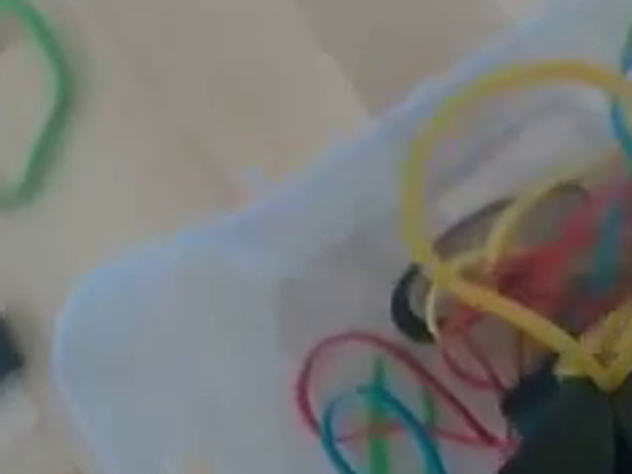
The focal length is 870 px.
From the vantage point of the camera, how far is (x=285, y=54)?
0.863ft

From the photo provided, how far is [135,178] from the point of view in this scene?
0.924 feet

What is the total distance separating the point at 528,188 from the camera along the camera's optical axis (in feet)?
0.782

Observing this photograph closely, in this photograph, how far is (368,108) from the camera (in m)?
0.255

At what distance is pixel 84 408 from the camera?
0.292m

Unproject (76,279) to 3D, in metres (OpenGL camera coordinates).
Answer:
(-0.070, -0.014, -0.290)

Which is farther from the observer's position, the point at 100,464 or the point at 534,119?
the point at 100,464

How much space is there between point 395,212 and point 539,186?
0.140 feet

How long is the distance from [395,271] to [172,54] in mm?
92

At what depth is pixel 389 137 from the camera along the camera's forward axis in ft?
0.830

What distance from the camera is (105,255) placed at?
0.939 ft

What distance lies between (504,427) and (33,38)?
18.2 centimetres

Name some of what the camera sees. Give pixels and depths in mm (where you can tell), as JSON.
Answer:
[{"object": "bin", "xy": [172, 306], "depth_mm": 279}, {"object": "yellow rubber band", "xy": [534, 237]}]

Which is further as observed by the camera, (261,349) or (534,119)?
(261,349)

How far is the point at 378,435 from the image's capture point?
0.255 metres

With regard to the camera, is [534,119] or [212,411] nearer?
[534,119]

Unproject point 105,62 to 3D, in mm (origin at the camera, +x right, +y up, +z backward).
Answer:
(-60, 51, -283)
